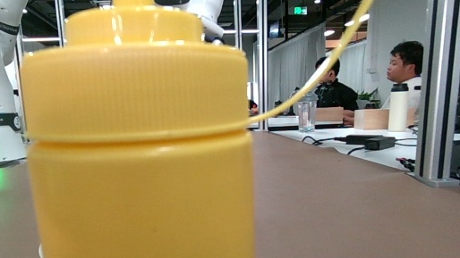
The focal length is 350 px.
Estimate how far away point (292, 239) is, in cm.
37.7
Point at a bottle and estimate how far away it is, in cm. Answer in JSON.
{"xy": [140, 155], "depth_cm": 7.8}
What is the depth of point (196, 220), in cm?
8.5
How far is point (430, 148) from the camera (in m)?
0.59
